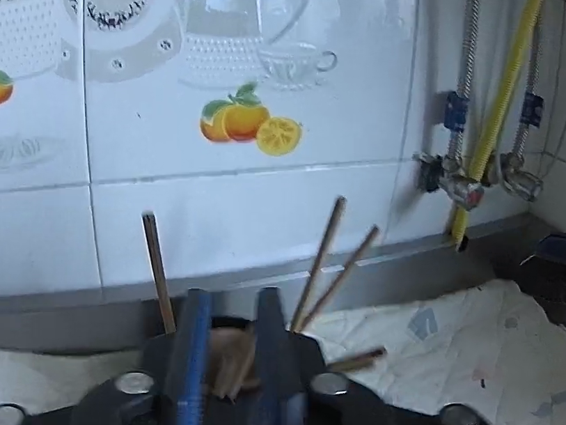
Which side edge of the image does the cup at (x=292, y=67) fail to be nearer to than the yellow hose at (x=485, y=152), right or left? right
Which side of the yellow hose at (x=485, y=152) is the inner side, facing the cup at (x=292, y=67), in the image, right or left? left
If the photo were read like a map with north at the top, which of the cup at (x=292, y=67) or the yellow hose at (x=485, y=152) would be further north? the cup
